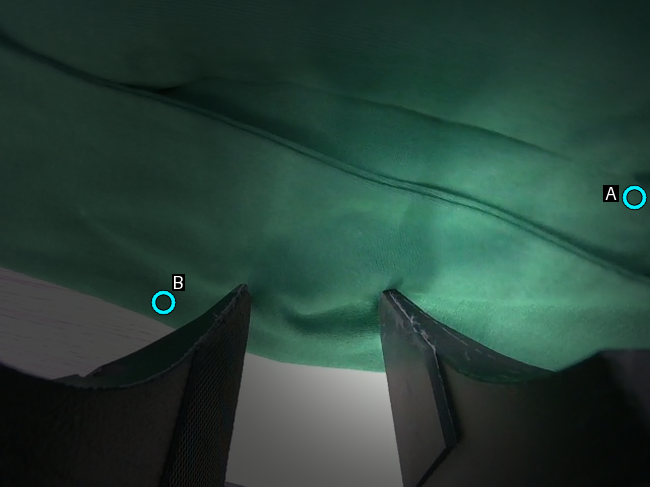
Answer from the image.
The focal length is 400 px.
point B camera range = 173 millimetres
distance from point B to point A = 177 millimetres
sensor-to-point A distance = 120 millimetres
